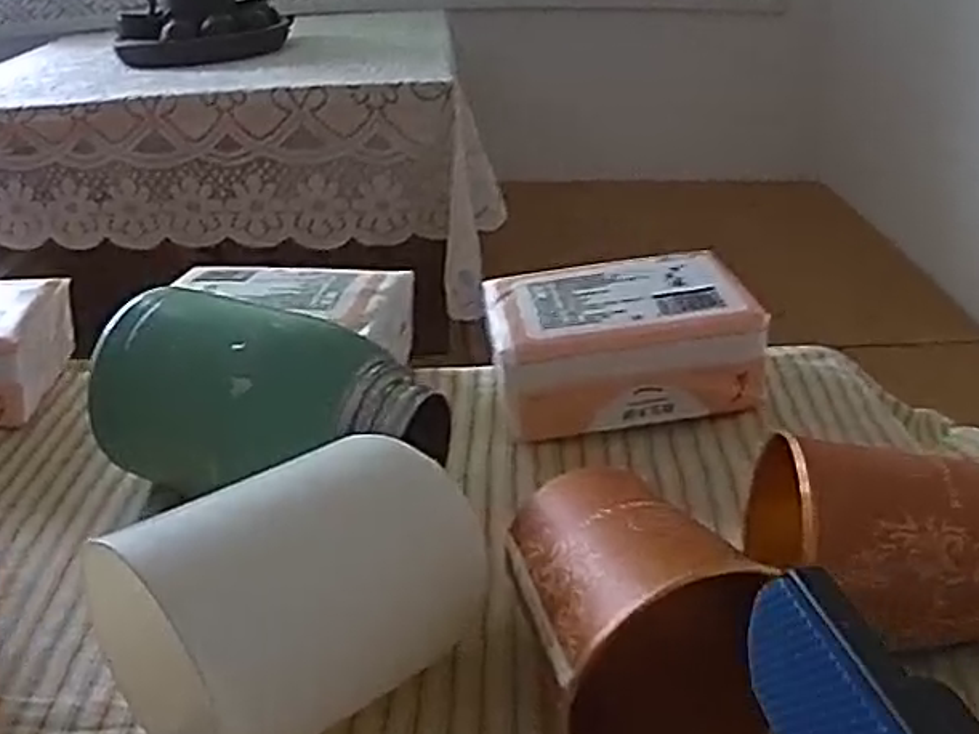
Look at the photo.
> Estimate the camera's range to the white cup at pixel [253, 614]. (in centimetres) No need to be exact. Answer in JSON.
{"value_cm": 23}
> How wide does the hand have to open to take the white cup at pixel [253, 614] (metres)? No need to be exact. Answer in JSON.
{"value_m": 0.07}
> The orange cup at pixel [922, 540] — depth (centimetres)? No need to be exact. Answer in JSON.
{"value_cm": 24}
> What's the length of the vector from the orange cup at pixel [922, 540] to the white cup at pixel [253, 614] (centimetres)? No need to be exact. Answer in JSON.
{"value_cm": 18}
